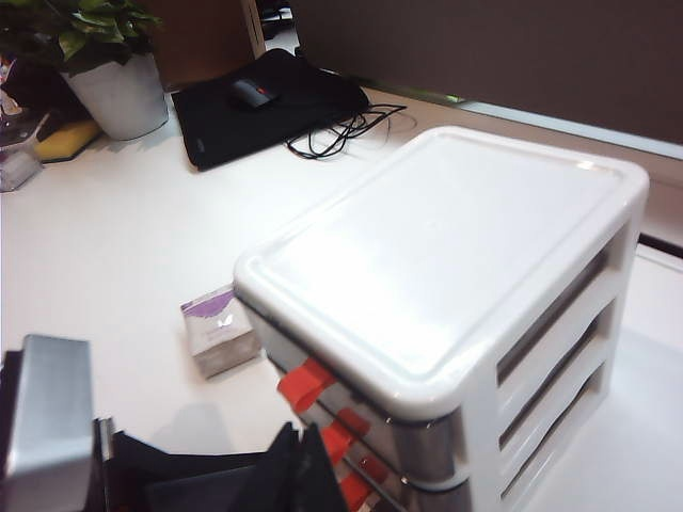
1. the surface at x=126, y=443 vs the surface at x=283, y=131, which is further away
the surface at x=283, y=131
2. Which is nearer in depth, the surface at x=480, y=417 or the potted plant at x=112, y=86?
the surface at x=480, y=417
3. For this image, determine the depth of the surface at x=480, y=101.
64.0 cm
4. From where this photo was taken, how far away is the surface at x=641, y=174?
22.3 cm
